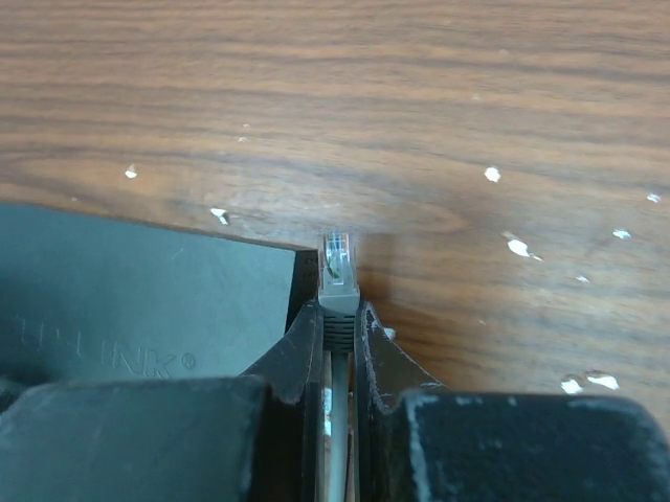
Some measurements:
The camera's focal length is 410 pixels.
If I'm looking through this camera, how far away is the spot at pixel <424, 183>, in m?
around 0.147 meters
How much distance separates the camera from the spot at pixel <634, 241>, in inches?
around 5.1 inches
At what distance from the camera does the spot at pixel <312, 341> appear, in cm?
around 10.4 centimeters
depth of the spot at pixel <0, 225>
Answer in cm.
around 16.7 centimeters
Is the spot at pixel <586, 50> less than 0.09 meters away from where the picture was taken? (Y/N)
N
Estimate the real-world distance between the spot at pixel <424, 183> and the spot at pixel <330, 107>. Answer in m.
around 0.046 meters
